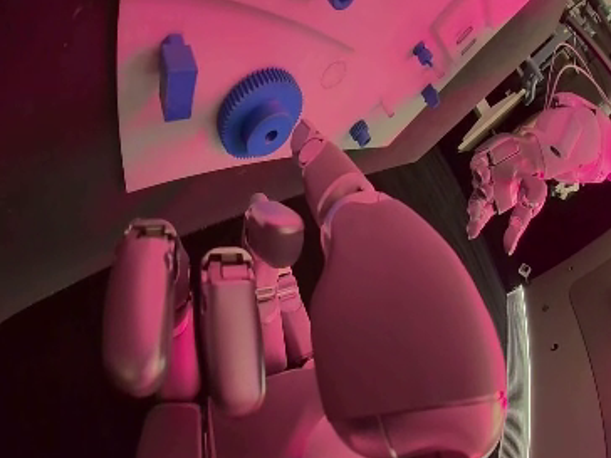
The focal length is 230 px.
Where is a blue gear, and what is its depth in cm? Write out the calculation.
Position in the image: (261, 113)
Opposite edges: (224, 149), (294, 79)
Size in the image = √((294 - 224)² + (149 - 79)²) = 99 px
Physical size ≈ 5.7 cm
Depth = focal length × physical size / size in the image = 230 × 5.7 / 99 = 13.2 cm
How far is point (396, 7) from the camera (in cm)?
11.8
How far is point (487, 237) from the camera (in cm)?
239.8
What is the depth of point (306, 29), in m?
0.11
